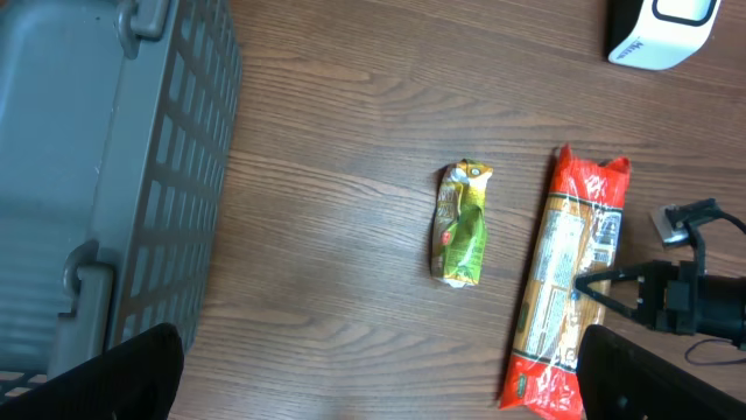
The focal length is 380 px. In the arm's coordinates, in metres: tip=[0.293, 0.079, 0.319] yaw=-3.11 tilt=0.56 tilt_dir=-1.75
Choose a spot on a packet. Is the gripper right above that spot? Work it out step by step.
Packet: at (459, 229)
Where the gripper would land: (336, 269)
Error right in the picture ≈ 0.125 m
Error up in the picture ≈ 0.044 m
Picture right, in the arm's axes = (cos(yaw), sin(yaw)) = (cos(-3.11), sin(-3.11)) = (-1.000, -0.032)
Picture up, in the arm's axes = (-sin(yaw), cos(yaw)) = (0.032, -1.000)
Move = error right * picture right + error up * picture up = 0.125 * (-1.000, -0.032) + 0.044 * (0.032, -1.000) = (-0.124, -0.048) m
New position = tip + move = (0.293, 0.079) + (-0.124, -0.048) = (0.169, 0.031) m
Length of the move = sqrt((-0.124)^2 + (-0.048)^2) = 0.133 m
Lined up (within 0.02 m)? 0.133 >= 0.02, so no
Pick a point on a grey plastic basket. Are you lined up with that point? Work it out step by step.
Grey plastic basket: at (118, 120)
Where the gripper would land: (336, 269)
Error right in the picture ≈ -0.110 m
Error up in the picture ≈ 0.084 m
Picture right, in the arm's axes = (cos(yaw), sin(yaw)) = (cos(-3.11), sin(-3.11)) = (-1.000, -0.032)
Picture up, in the arm's axes = (-sin(yaw), cos(yaw)) = (0.032, -1.000)
Move = error right * picture right + error up * picture up = -0.110 * (-1.000, -0.032) + 0.084 * (0.032, -1.000) = (0.113, -0.080) m
New position = tip + move = (0.293, 0.079) + (0.113, -0.080) = (0.406, -0.001) m
Length of the move = sqrt(0.113^2 + (-0.080)^2) = 0.138 m
Lined up (within 0.02 m)? 0.138 >= 0.02, so no
